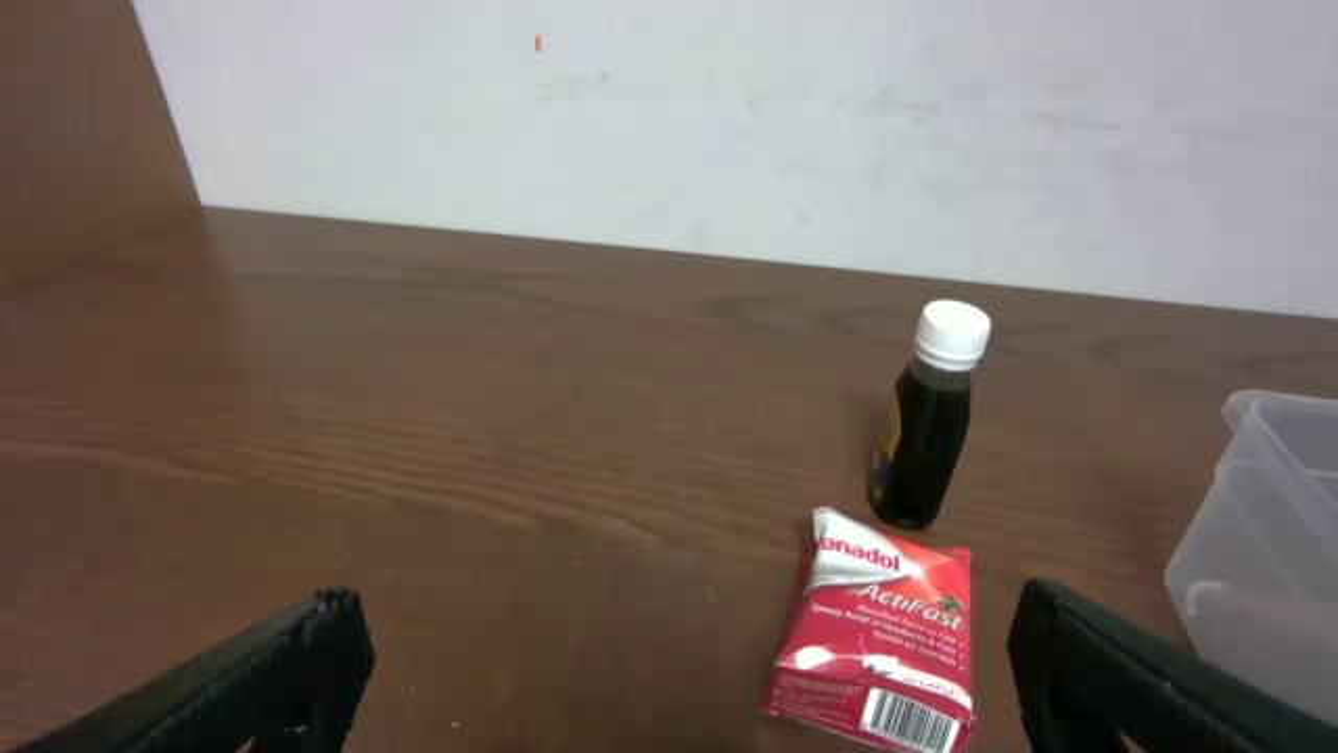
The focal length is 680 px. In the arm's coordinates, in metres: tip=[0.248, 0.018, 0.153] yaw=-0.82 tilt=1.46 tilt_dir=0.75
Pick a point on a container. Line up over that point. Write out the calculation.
Container: pixel (1251, 572)
Going straight down, the gripper lands: below the image
Gap right in the image ≈ 0.227 m
Gap up in the image ≈ 0.115 m
Image right, in the arm's axes = (cos(yaw), sin(yaw)) = (cos(-0.82), sin(-0.82)) = (0.682, -0.731)
Image up, in the arm's axes = (-sin(yaw), cos(yaw)) = (0.731, 0.682)
Move = gap right × image right + gap up × image up = 0.227 × (0.682, -0.731) + 0.115 × (0.731, 0.682) = (0.239, -0.088) m
Goal = tip + move = (0.248, 0.018) + (0.239, -0.088) = (0.487, -0.070) m
Length of the move = √(0.239² + (-0.088)²) = 0.255 m
Lined up before the move (within 0.02 m)? 0.255 ≥ 0.02, so no
